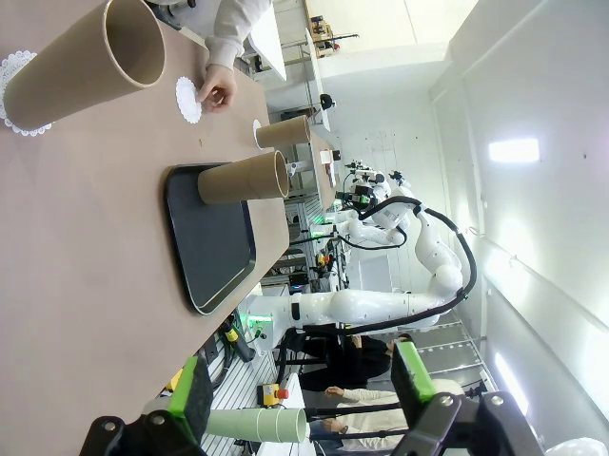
Roughly how long would you say the cup at (257, 178) is?
[A] 33.3 cm [B] 16.5 cm [C] 67.4 cm
B
Quick one: is the cup at (257, 178) under 6 cm wide?
[A] No [B] Yes
A
